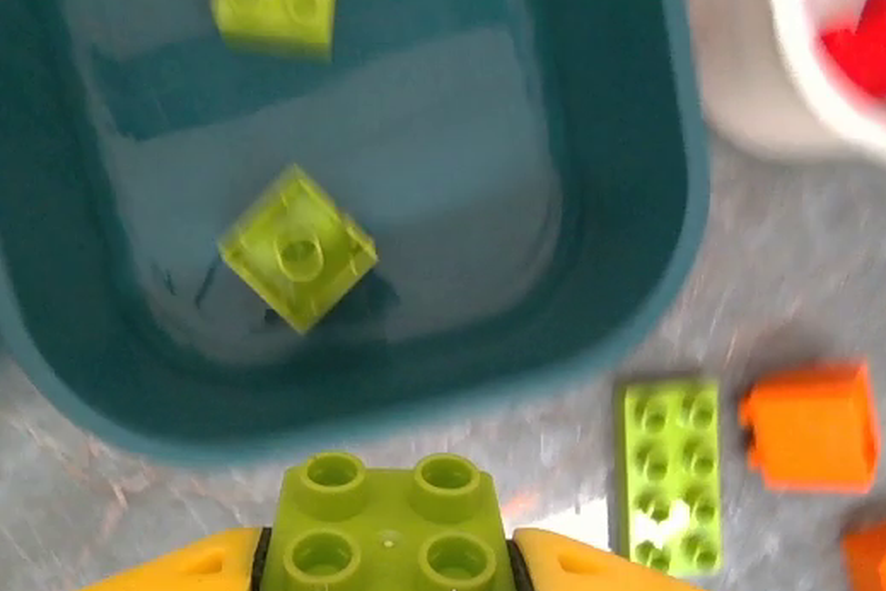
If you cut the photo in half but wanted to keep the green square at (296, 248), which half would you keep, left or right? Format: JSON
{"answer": "left"}
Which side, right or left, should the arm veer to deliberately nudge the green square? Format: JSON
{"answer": "left"}
